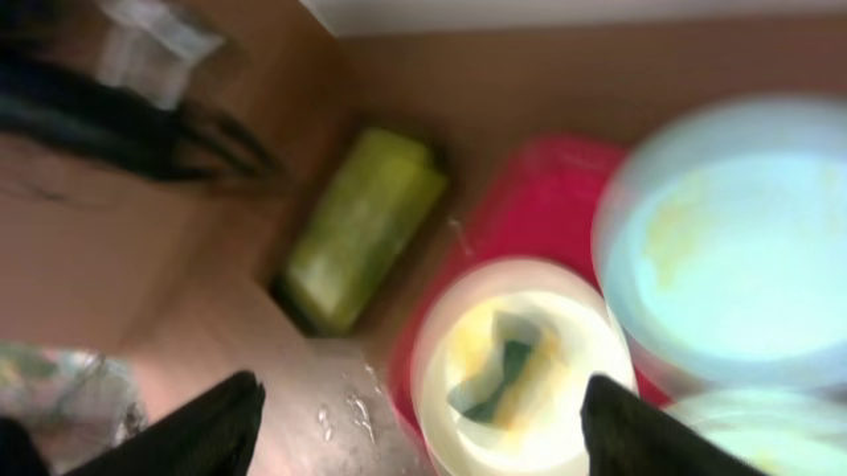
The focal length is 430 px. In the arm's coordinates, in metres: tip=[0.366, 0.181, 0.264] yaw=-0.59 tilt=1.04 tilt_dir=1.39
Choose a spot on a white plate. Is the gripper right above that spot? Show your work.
White plate: at (556, 396)
Spot straight below the gripper: (642, 442)
Offset right in the image: about -0.056 m
Offset up in the image: about 0.035 m
Image right, in the arm's axes = (cos(yaw), sin(yaw)) = (cos(-0.59), sin(-0.59)) = (0.831, -0.556)
Image up, in the arm's axes = (-sin(yaw), cos(yaw)) = (0.556, 0.831)
Move = offset right * image right + offset up * image up = -0.056 * (0.831, -0.556) + 0.035 * (0.556, 0.831) = (-0.027, 0.060) m
New position = tip + move = (0.366, 0.181) + (-0.027, 0.060) = (0.339, 0.241) m
Length of the move = sqrt((-0.027)^2 + 0.060^2) = 0.066 m
Lined up (within 0.02 m)? 0.066 >= 0.02, so no
